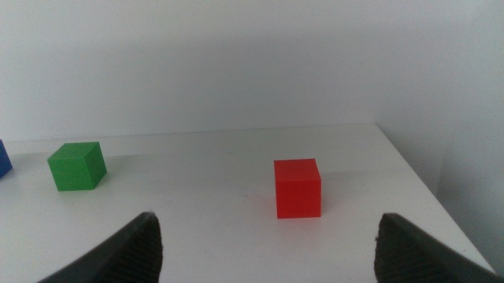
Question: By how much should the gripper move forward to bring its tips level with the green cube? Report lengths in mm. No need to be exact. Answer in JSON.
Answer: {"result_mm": 336}

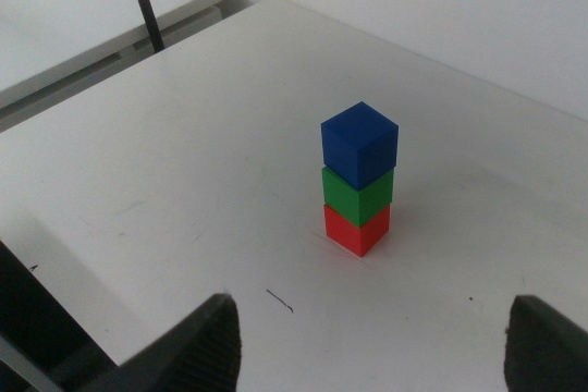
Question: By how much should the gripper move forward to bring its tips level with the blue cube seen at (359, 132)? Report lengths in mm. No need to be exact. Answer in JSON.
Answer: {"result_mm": 310}

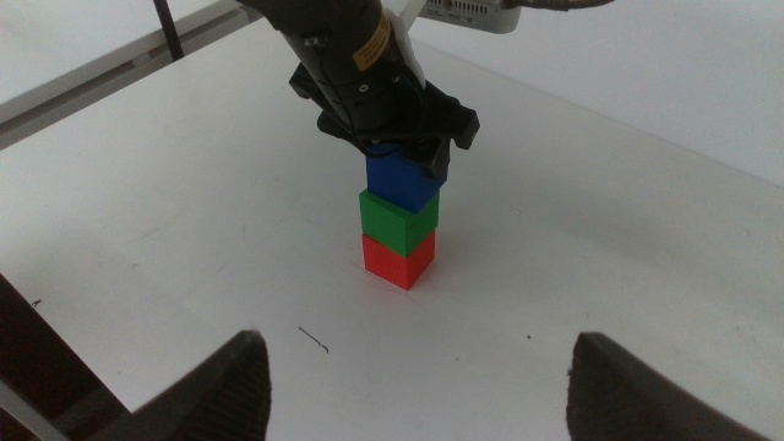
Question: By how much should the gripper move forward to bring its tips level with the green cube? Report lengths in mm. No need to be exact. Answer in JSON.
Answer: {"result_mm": 330}

